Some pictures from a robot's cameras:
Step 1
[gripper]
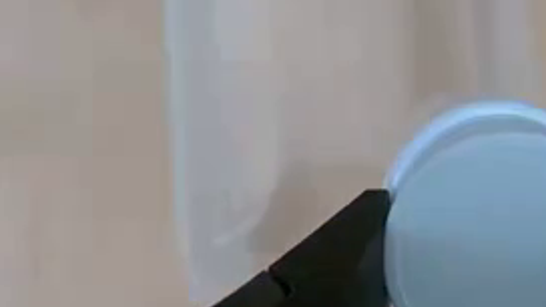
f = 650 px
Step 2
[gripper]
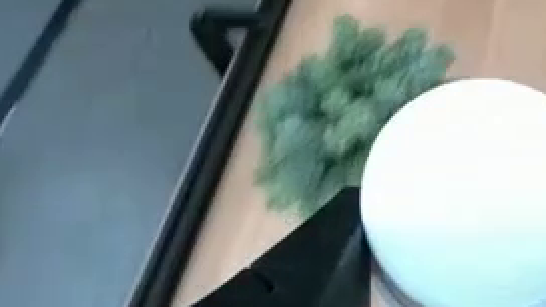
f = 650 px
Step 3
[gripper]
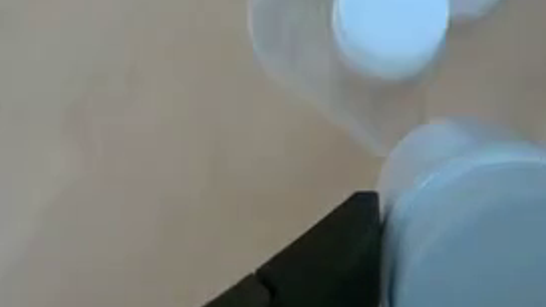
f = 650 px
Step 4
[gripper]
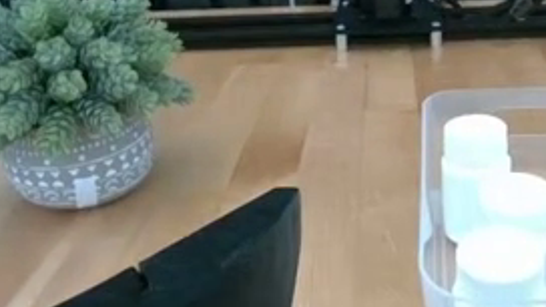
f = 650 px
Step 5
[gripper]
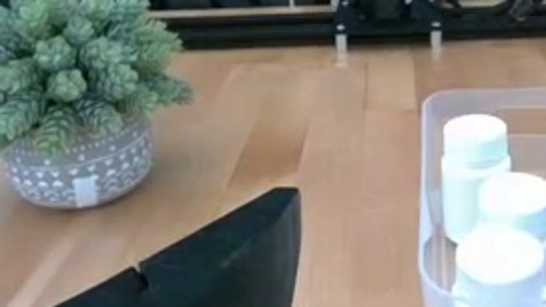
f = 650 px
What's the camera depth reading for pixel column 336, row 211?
44.0 centimetres

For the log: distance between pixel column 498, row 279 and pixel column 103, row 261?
25.8 centimetres

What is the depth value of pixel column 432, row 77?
63.5 centimetres

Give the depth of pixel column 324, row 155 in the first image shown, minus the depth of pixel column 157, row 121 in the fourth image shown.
-29.9 centimetres

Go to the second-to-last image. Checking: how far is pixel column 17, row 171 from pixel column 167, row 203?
9.4 centimetres

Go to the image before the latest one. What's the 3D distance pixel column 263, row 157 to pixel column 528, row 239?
28.4 centimetres

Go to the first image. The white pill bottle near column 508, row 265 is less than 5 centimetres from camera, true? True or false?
false

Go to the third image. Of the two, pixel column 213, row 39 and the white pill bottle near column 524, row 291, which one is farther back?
pixel column 213, row 39

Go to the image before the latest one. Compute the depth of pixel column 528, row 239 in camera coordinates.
26.2 centimetres

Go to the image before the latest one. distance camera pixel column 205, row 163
52.6 centimetres

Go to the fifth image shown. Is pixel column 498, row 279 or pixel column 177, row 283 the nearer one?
pixel column 177, row 283

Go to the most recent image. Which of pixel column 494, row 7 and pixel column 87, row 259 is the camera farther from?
pixel column 494, row 7

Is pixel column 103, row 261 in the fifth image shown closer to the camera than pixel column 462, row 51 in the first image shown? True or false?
false

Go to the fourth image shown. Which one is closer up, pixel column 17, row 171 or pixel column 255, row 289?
pixel column 255, row 289

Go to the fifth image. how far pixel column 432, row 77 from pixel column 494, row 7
17.6 centimetres

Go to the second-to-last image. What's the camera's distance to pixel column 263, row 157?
52.1 centimetres

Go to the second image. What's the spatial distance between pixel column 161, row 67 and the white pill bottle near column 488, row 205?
200.3 centimetres

